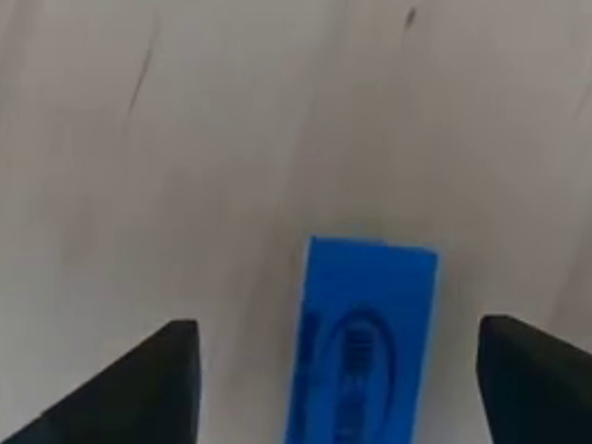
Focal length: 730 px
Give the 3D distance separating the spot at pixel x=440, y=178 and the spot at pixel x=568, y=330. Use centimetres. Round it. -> 3 cm
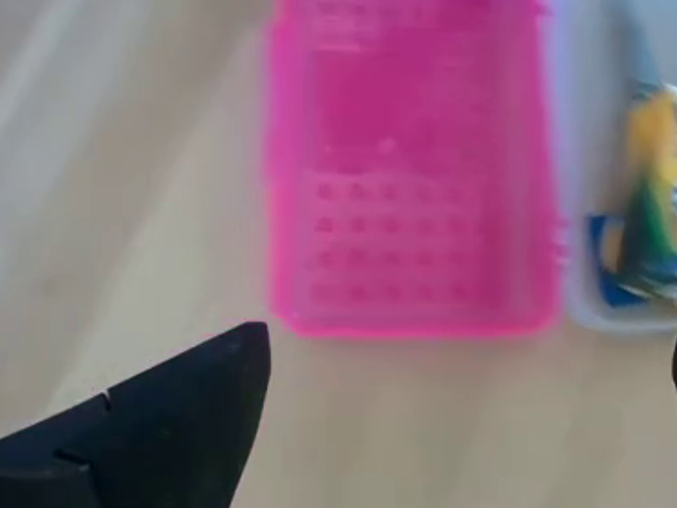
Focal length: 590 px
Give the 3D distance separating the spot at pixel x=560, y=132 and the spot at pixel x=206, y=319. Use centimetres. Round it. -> 21 cm
